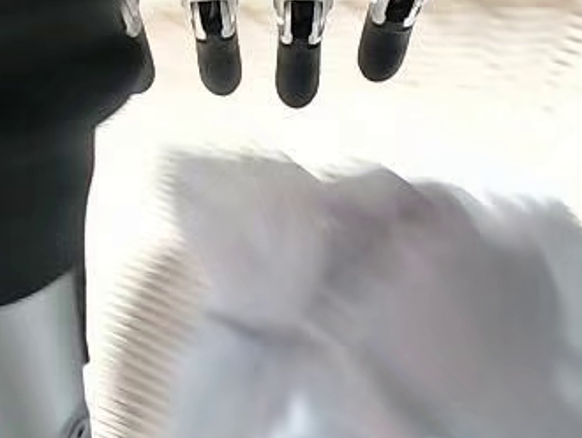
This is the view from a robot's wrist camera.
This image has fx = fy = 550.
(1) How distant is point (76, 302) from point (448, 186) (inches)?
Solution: I get 8.0in.
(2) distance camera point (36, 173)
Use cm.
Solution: Estimated at 5.9cm.
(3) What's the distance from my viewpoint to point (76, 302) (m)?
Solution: Maybe 0.075m.
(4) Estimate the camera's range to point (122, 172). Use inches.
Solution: It's roughly 11.5in from the lens.
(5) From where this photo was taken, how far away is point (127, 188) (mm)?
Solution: Its depth is about 286mm.
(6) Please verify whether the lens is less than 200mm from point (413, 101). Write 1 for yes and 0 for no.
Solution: 0
